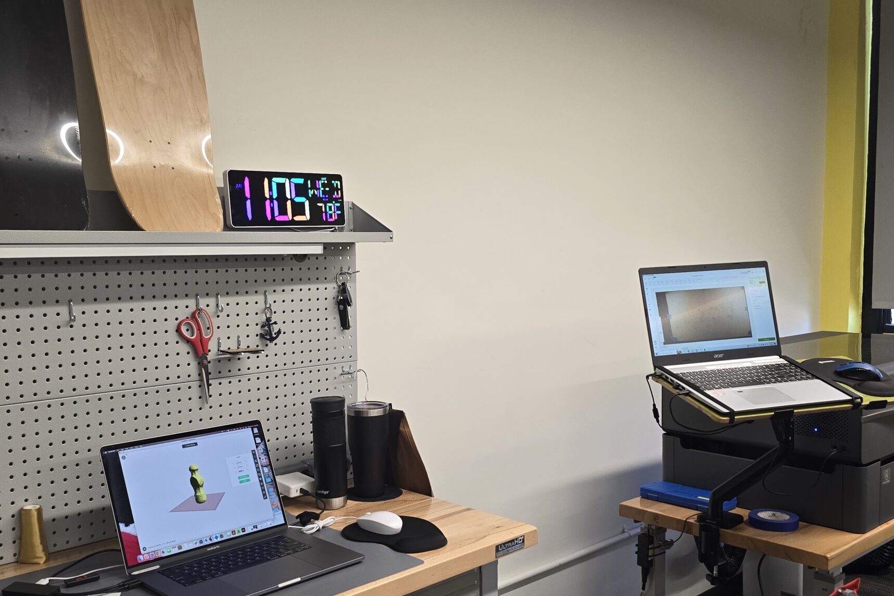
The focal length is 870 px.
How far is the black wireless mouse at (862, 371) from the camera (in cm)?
229.5
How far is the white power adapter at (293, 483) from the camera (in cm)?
200.8
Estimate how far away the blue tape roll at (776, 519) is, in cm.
225.0
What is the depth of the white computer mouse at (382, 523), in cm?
178.5
